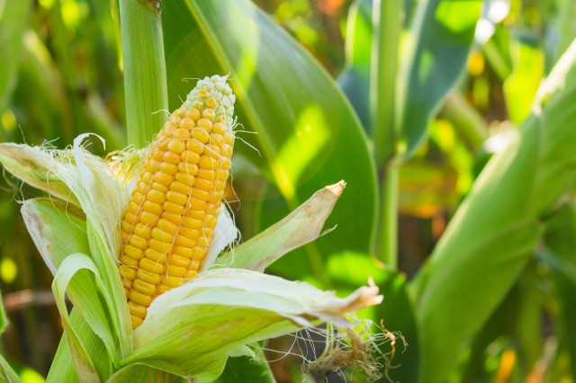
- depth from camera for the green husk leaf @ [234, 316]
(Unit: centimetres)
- 54.6 centimetres.
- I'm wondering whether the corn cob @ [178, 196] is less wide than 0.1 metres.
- Yes.
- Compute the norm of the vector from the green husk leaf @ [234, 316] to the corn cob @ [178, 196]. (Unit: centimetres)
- 9.3 centimetres.
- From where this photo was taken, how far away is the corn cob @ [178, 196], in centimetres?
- 60.2 centimetres.
